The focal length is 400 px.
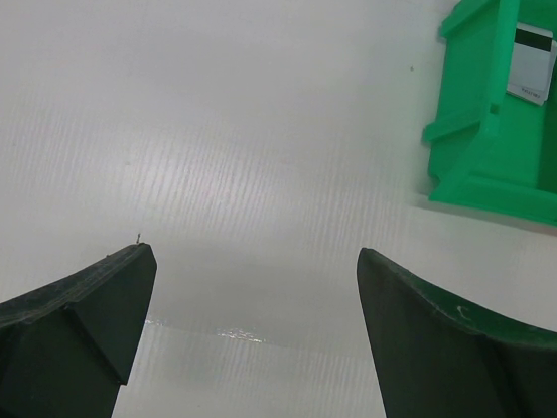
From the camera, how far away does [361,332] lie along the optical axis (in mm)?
310

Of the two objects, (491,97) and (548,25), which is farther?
(548,25)

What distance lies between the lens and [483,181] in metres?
0.283

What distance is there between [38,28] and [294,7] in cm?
19.5

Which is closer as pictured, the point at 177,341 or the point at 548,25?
the point at 177,341

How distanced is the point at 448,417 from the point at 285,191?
23.9 cm

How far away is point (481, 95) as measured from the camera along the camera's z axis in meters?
0.262

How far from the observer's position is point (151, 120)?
292 millimetres

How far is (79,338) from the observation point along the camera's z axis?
9.0cm

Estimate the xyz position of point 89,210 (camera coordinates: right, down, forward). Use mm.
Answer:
(-137, 1, 281)

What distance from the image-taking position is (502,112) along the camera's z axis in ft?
1.098

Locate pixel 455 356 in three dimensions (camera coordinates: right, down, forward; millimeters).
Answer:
(31, 26, 70)

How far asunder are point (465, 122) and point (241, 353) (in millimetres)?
228

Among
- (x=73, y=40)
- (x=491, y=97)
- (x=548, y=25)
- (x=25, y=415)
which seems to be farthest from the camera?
(x=548, y=25)

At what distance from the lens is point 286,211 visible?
1.000 feet

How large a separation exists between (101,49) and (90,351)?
0.858 feet

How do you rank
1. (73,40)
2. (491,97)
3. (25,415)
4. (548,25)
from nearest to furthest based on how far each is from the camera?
(25,415)
(491,97)
(73,40)
(548,25)

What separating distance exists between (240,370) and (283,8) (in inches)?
11.15

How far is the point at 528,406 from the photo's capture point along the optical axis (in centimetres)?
5.6

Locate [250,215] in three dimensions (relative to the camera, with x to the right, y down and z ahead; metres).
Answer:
(-0.022, 0.005, 0.300)

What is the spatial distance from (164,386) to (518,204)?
0.293 meters

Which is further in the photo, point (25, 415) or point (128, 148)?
point (128, 148)

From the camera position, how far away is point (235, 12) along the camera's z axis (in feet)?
1.007
